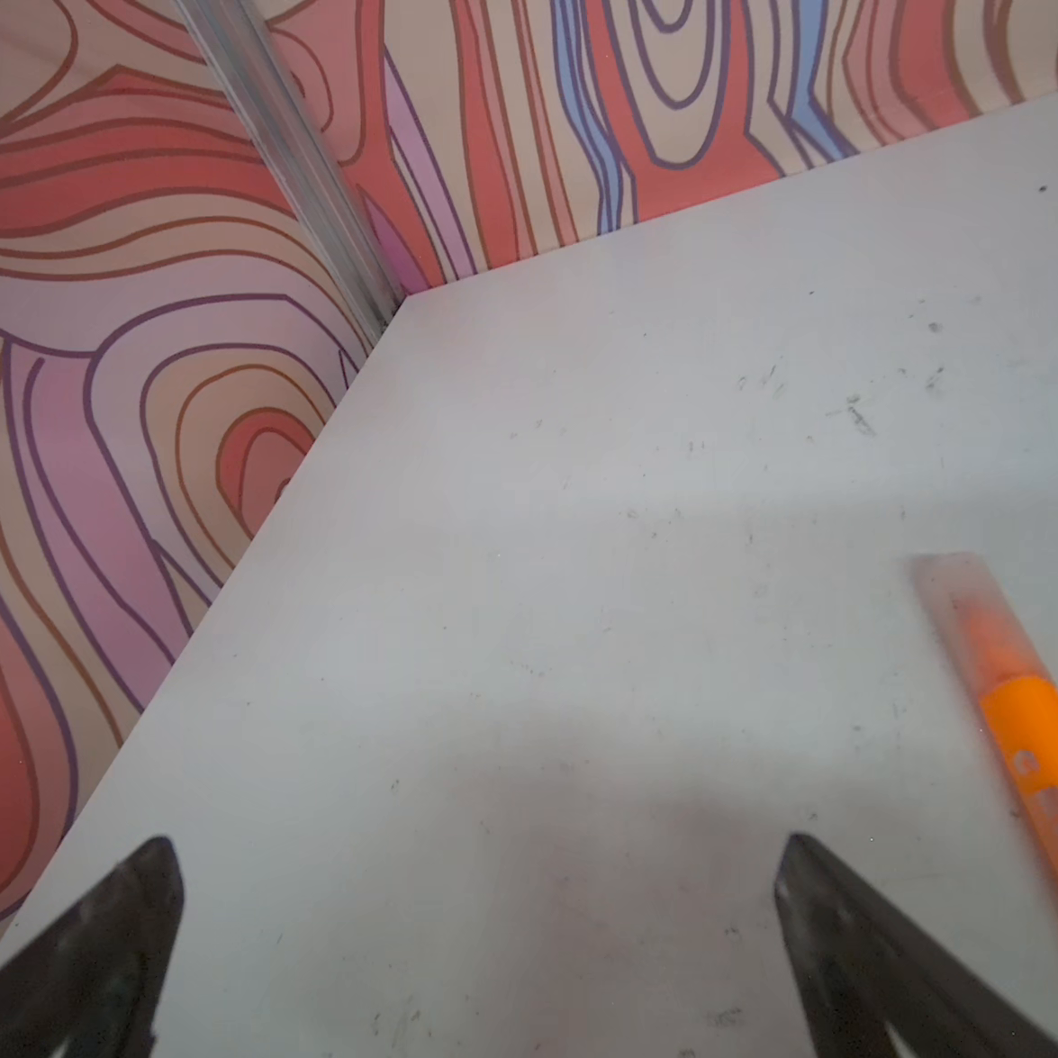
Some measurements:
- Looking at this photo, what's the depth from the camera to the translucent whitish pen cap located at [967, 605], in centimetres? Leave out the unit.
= 15.5
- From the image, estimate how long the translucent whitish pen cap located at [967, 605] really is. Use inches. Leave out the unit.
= 1.5
